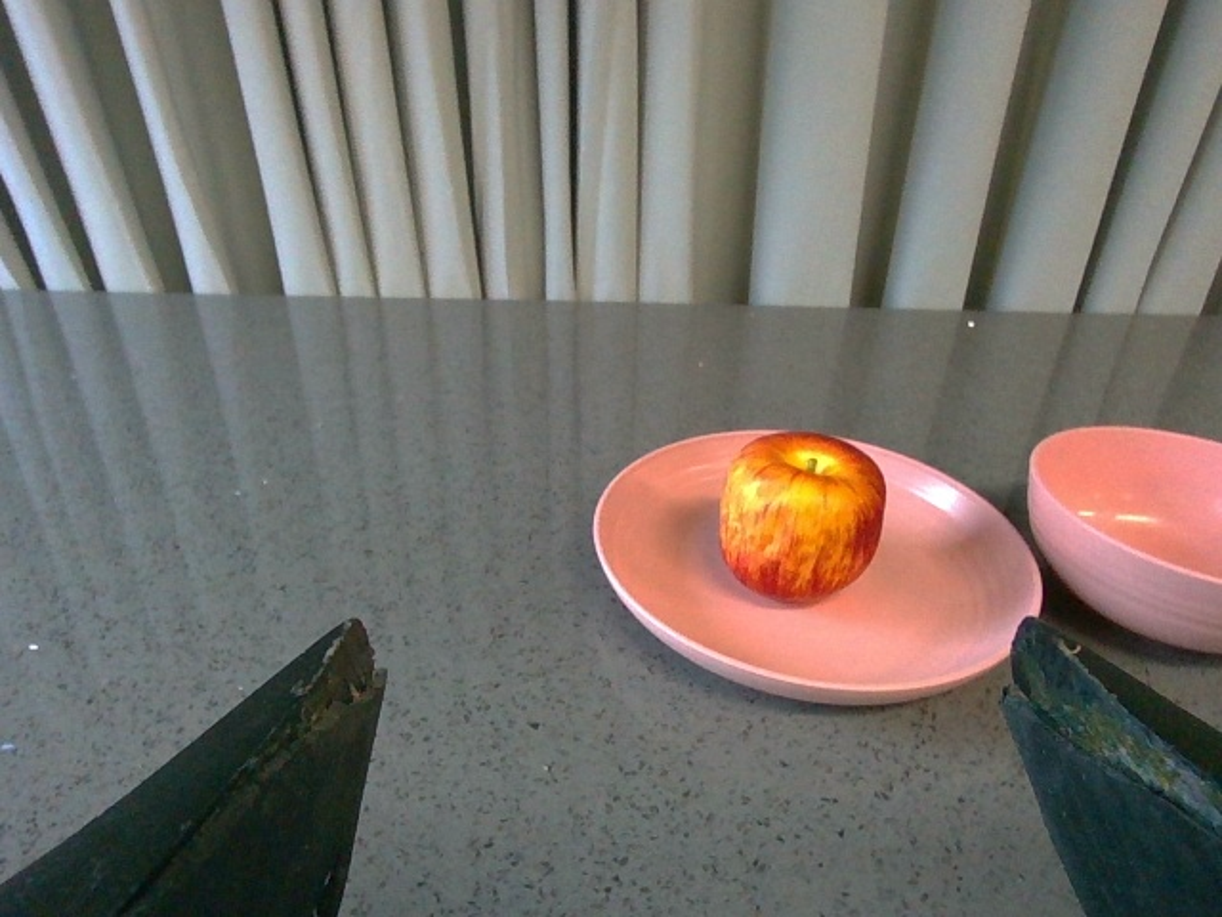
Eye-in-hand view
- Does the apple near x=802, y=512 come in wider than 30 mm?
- Yes.
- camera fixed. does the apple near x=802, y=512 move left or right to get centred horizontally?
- Left.
